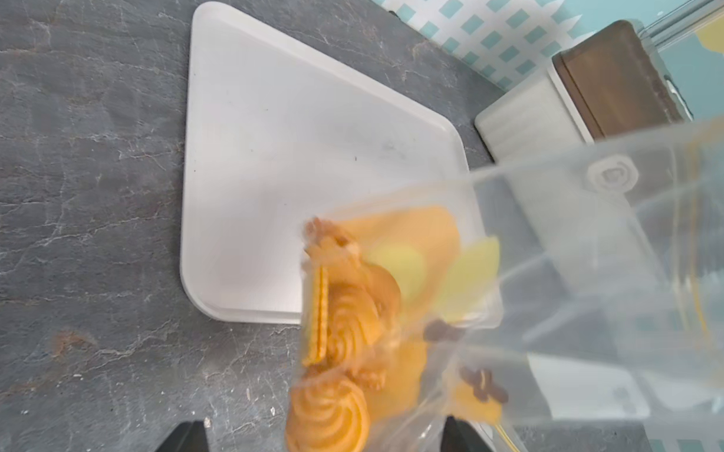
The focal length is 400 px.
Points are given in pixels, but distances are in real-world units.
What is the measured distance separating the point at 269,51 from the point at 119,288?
256 mm

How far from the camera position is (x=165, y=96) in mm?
286

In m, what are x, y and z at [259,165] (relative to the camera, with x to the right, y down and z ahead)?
(-0.087, -0.048, 0.322)

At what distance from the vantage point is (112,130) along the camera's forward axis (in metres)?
0.249

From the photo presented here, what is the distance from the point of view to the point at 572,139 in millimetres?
565

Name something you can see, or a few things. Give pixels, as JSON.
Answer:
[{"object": "cookies", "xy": [336, 342]}]

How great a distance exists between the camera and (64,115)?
0.232 meters

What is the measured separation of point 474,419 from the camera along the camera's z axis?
23.7cm

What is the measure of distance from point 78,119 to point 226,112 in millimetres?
109

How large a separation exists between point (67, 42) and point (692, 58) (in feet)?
3.079

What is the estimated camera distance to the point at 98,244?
22.1 centimetres

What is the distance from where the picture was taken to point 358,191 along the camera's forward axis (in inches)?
15.70

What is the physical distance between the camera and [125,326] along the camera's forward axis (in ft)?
0.715

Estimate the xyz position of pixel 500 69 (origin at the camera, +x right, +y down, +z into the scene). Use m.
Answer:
(0.268, -0.291, 0.819)

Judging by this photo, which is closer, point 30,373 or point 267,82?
point 30,373

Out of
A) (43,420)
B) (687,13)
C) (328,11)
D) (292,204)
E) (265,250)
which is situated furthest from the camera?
(687,13)

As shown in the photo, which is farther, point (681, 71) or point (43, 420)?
point (681, 71)

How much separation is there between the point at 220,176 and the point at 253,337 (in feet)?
0.376
